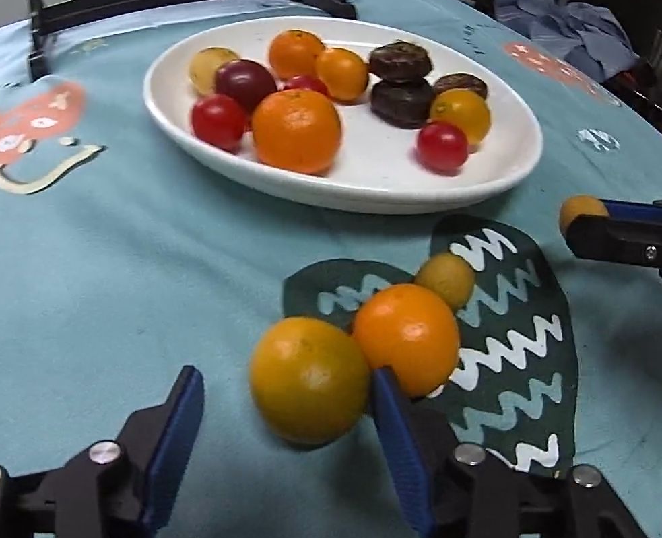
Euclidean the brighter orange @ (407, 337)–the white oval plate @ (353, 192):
6 cm
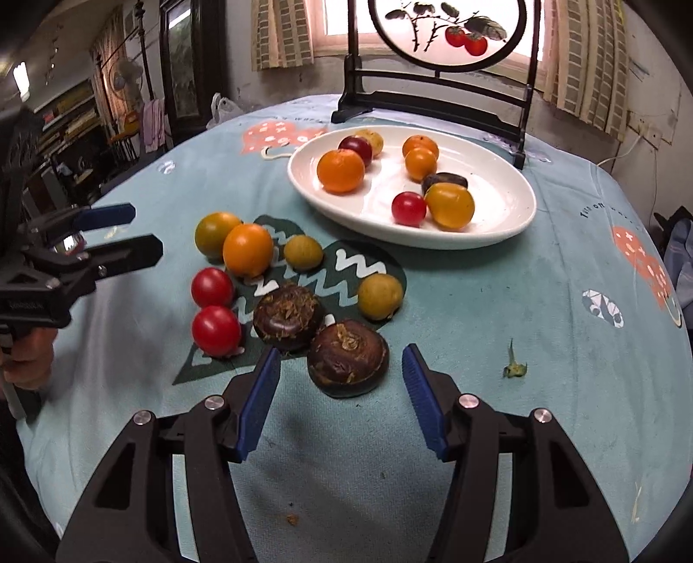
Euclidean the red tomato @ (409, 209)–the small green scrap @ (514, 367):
14 cm
